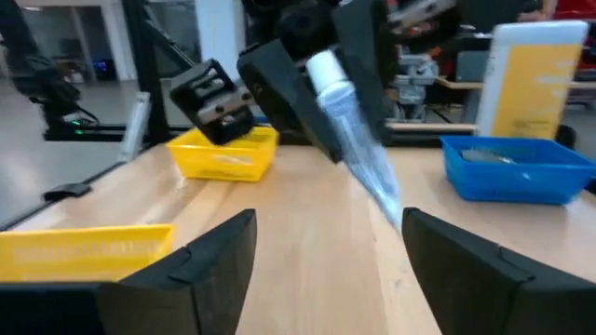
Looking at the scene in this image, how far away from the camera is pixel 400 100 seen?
205.5 cm

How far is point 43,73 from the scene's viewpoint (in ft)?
2.028

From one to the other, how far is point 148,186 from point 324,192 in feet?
0.879

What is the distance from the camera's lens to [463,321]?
73mm

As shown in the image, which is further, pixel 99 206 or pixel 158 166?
pixel 158 166

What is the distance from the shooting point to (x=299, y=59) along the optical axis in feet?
0.587

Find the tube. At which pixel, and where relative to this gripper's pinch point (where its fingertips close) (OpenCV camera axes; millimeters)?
(358, 149), offset (14, -27, 18)

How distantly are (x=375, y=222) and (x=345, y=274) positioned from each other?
0.316ft

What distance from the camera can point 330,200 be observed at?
40.3 cm

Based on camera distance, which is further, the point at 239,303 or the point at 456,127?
the point at 456,127

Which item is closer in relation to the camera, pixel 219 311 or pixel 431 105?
pixel 219 311

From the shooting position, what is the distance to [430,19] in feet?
0.594

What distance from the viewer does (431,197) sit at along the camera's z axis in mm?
401

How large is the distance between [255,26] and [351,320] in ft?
0.711

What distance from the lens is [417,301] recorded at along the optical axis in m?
0.242

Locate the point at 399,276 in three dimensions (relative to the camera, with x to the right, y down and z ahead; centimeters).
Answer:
(9.0, 9.7, 26.9)

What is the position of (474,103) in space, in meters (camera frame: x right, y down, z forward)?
(1.213, -0.459, 2.068)

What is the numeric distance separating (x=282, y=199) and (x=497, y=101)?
1.156 ft
